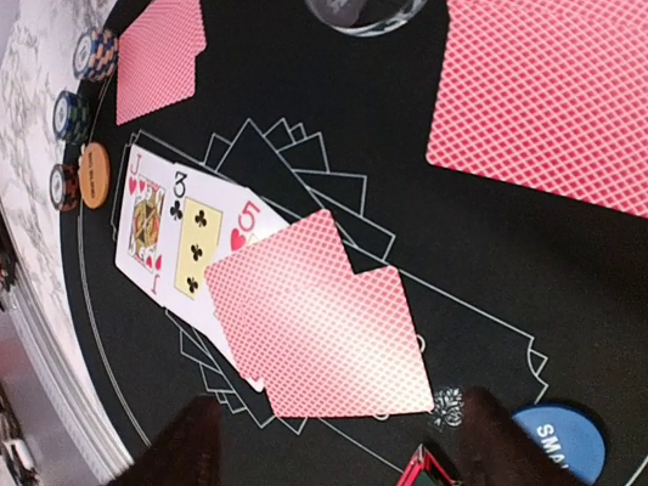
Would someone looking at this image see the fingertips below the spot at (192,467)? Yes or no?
No

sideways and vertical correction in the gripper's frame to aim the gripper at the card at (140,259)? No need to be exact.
128 millimetres left, 56 millimetres down

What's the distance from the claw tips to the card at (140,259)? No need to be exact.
205 millimetres

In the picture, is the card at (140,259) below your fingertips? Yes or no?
No

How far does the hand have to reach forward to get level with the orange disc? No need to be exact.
199 millimetres

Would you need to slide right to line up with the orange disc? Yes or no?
No

